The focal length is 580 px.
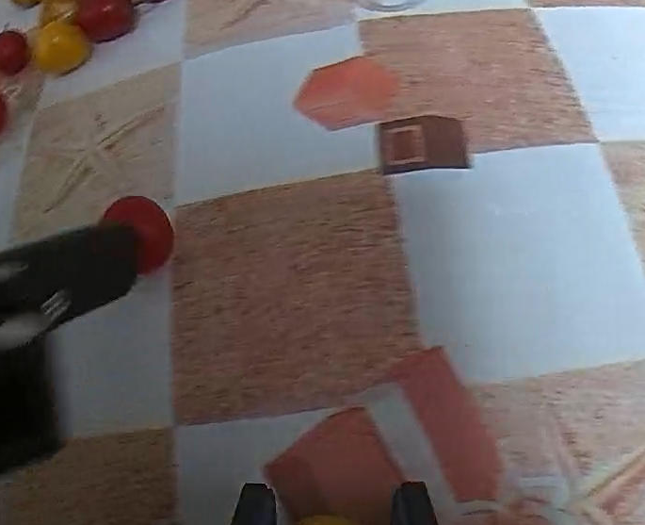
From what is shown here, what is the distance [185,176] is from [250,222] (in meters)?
0.030

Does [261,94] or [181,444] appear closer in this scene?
[181,444]

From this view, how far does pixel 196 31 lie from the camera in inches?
8.26

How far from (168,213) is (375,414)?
0.283 feet

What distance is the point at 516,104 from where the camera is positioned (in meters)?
0.169

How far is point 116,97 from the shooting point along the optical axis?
20.1 centimetres

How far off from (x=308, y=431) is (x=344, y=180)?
71 mm

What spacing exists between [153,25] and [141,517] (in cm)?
18.6

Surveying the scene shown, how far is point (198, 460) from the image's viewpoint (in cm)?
13.4

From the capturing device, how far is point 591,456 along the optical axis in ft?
0.392

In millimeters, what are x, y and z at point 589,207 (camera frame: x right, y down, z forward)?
(74, -17, 149)

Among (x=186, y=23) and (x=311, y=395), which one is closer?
(x=311, y=395)

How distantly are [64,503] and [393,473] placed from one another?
3.46 inches

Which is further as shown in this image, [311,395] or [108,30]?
[108,30]

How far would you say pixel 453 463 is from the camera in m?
0.125

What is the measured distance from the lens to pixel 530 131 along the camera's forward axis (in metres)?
0.164

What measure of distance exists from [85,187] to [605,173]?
0.163 m

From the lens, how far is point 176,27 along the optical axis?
21.4cm

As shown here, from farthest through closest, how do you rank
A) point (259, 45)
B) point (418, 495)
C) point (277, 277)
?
point (259, 45) → point (277, 277) → point (418, 495)

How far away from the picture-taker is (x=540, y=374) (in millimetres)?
131

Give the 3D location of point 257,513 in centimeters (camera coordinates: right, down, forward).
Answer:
(-1.2, 4.5, 9.8)

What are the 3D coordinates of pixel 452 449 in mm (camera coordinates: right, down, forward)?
(30, 42, 126)

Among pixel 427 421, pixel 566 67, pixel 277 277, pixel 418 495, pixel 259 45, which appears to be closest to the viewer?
pixel 418 495
